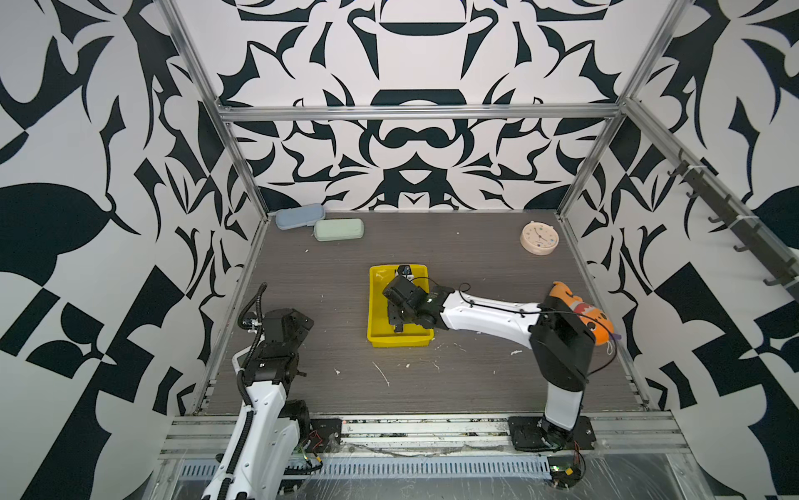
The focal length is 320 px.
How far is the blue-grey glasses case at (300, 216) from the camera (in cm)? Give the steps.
Physical size ≈ 17.8 cm
Opposite edges: (276, 220), (324, 213)
Size in the image = √((324 − 276)² + (220 − 213)²) = 49 px
Depth = focal length × physical size / size in the image = 320 × 17.8 / 49 = 116.2 cm
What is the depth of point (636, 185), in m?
0.901
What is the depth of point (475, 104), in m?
0.954
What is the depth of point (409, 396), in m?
0.821
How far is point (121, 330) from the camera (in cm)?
63.3
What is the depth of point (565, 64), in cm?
86.1
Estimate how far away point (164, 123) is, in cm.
75.6
